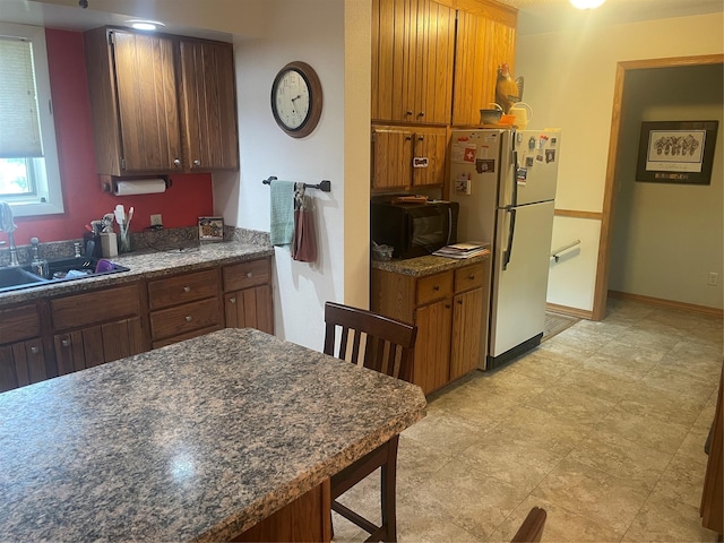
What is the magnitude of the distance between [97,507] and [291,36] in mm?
2688

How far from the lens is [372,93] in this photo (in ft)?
9.82

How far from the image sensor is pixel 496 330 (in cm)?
365

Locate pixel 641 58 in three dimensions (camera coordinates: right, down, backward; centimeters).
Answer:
(225, -171, -428)

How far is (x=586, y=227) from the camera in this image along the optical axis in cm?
479

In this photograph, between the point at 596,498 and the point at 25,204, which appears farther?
the point at 25,204

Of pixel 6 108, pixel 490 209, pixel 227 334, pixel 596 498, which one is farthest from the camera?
pixel 490 209

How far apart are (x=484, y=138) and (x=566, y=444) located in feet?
6.18

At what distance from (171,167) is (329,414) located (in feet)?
7.89

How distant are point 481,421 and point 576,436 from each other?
20.1 inches

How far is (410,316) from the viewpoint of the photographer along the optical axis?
9.93 ft

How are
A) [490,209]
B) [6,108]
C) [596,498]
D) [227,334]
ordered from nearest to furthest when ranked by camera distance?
[227,334] → [596,498] → [6,108] → [490,209]

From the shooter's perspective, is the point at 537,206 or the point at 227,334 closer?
the point at 227,334

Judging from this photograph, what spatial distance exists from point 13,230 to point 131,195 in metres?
0.69

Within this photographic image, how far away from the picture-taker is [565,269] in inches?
196

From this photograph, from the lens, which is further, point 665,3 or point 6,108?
point 665,3

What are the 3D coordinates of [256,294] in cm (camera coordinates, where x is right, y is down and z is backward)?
(-67, 15, -340)

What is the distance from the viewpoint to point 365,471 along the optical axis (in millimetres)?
1682

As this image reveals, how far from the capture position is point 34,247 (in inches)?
117

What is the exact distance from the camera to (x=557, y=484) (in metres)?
2.49

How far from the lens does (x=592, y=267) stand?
4812mm

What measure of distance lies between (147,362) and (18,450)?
48cm

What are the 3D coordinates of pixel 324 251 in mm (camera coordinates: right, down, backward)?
(-219, -114, -3076)
